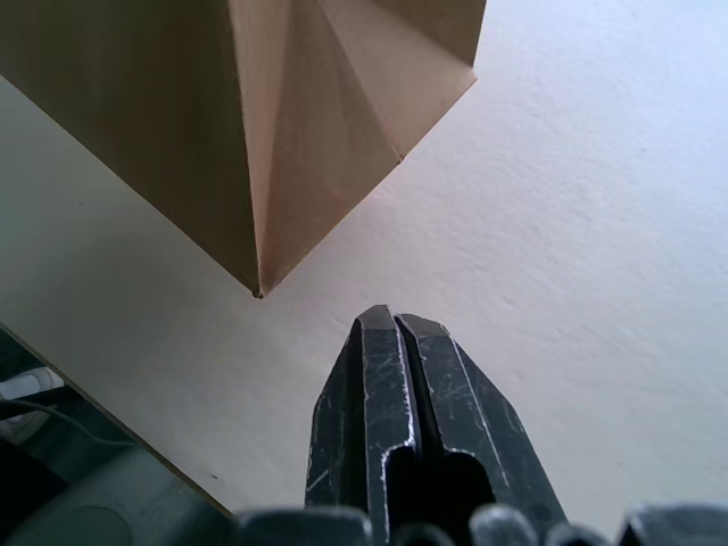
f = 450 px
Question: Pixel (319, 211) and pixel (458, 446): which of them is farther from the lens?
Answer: Pixel (319, 211).

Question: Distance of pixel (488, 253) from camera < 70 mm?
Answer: Nope.

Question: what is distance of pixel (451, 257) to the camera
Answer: Roughly 152 mm.

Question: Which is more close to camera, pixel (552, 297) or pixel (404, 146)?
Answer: Pixel (404, 146).

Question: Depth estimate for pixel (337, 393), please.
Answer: Roughly 69 mm.

